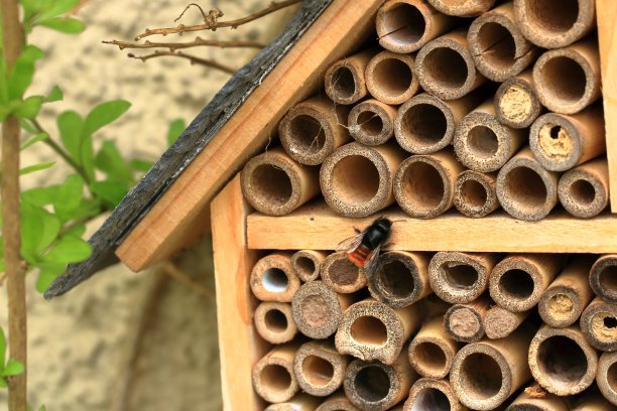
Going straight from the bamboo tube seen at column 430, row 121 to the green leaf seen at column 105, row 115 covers 8.4 cm.
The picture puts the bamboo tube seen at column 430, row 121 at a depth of 35.2 cm.
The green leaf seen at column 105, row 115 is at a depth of 38.6 cm.
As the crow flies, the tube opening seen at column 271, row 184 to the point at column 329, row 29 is 4.4 cm.
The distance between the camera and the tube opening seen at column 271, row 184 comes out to 36.2 cm.
